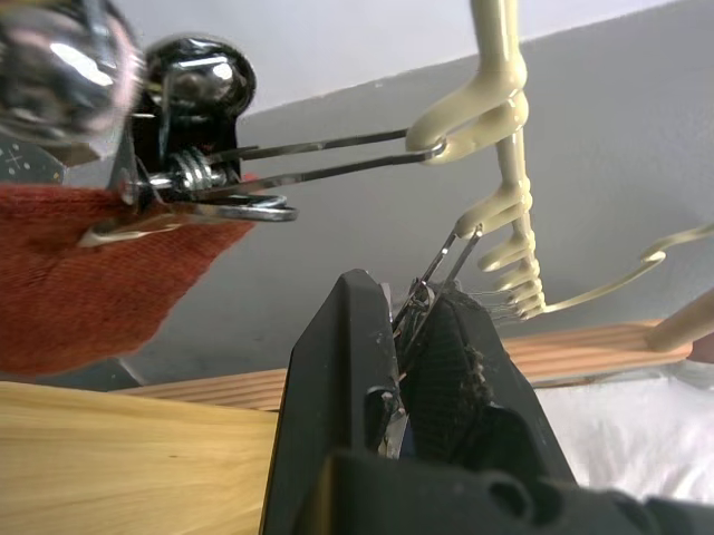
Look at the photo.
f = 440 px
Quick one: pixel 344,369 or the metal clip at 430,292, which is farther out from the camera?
The metal clip at 430,292.

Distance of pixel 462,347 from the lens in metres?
0.072 meters.

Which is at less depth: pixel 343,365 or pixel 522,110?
Pixel 343,365.

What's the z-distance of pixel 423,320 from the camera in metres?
0.086 meters.

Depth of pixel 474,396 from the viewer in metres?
0.064 meters.

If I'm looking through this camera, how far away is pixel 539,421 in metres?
0.064 meters.

